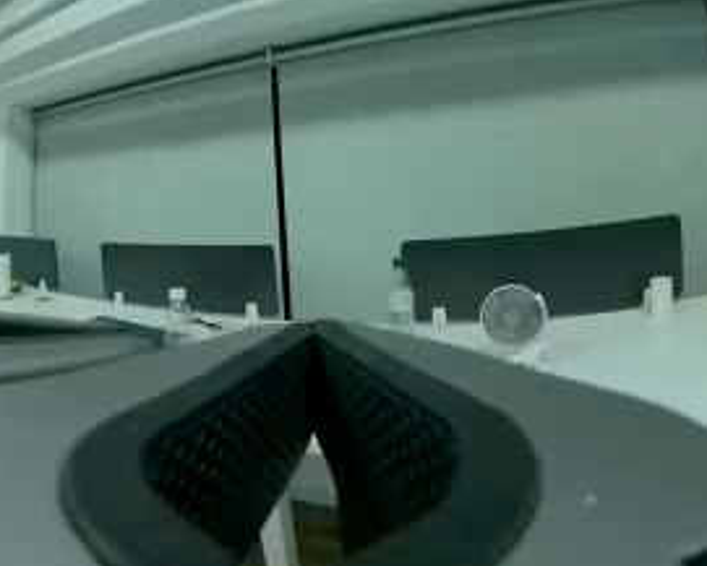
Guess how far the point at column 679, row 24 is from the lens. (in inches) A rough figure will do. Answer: 39
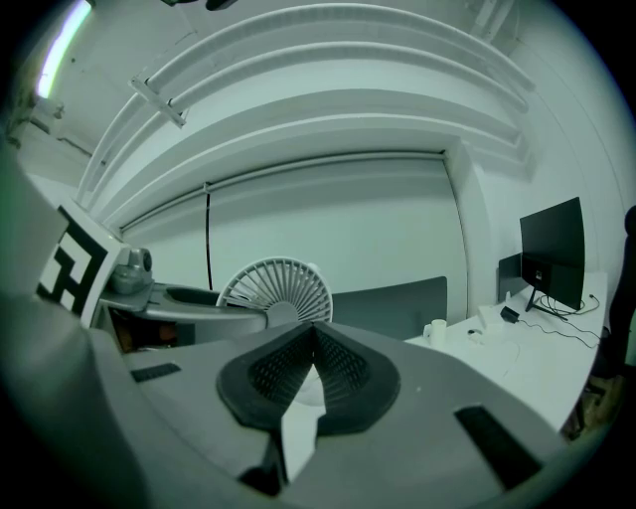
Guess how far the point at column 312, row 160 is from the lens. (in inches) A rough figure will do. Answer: 33
